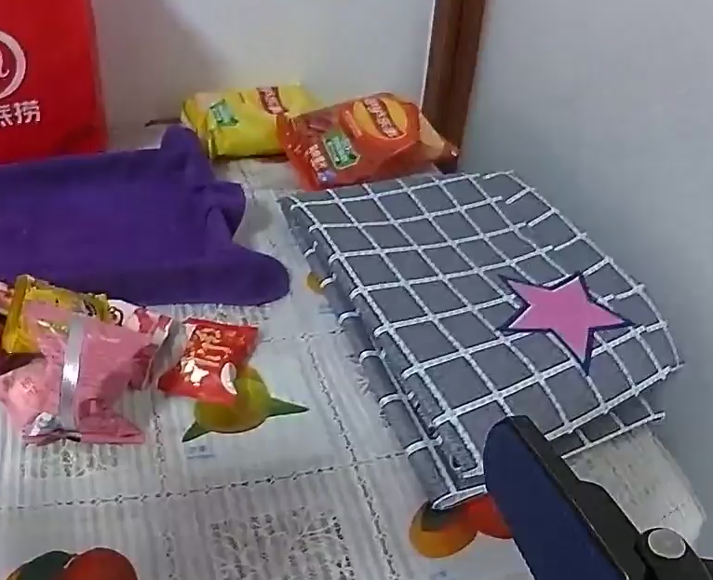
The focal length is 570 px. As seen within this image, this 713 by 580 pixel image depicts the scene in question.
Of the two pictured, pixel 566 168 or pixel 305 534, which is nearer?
pixel 305 534

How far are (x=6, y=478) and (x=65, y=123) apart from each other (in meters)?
0.405

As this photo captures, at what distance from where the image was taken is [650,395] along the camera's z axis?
0.426 m

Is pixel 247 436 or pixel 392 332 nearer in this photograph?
pixel 247 436

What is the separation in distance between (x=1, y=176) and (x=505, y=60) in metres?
0.637

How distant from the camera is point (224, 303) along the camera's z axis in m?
0.459

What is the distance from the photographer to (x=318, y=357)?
0.432 metres

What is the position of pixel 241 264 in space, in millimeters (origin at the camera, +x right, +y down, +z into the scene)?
(-92, -20, 455)

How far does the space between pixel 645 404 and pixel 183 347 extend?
1.218 feet

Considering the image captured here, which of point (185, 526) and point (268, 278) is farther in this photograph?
point (268, 278)

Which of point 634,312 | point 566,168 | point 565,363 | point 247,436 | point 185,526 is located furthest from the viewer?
point 566,168

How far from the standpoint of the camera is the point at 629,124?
20.89 inches

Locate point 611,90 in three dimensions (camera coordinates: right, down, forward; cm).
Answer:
(28.1, -20.3, 54.4)

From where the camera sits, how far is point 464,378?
386 millimetres

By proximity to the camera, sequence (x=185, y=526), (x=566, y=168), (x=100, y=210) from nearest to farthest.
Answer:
(x=185, y=526) < (x=100, y=210) < (x=566, y=168)

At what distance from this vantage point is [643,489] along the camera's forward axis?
0.367m

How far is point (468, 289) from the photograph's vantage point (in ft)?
1.554

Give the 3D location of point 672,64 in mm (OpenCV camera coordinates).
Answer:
(313, -202, 456)

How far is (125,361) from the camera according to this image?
32.8 centimetres

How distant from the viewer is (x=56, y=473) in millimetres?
315

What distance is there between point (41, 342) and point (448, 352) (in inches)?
10.84

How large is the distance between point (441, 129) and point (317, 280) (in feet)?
1.489

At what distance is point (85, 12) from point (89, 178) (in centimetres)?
17.9
